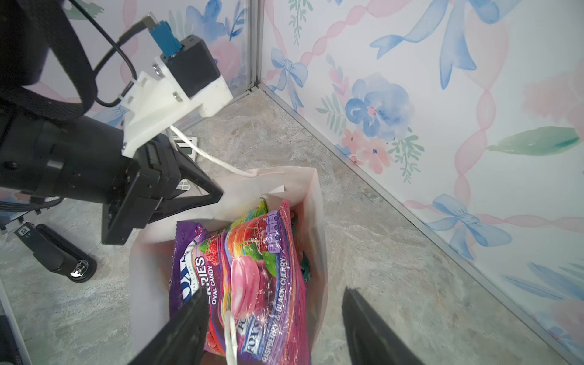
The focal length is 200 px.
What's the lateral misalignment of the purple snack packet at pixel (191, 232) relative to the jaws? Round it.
4 in left
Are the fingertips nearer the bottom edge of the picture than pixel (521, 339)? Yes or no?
no
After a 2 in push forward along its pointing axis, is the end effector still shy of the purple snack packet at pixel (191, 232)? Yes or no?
yes
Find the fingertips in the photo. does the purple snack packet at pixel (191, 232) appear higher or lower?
higher
